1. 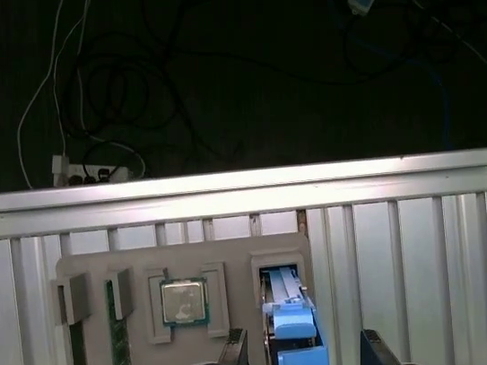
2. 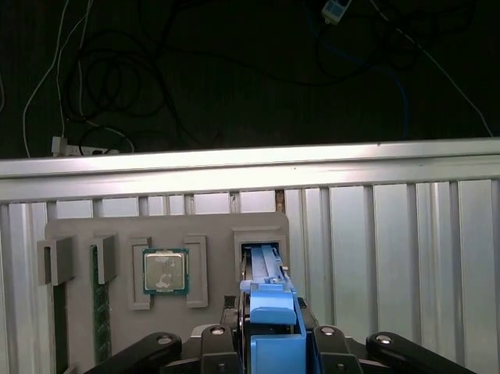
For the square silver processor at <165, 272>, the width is 3.7 centimeters.
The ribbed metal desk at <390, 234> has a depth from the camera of 27.8 centimeters.
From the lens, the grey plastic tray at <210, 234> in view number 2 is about 26.2 centimeters away.
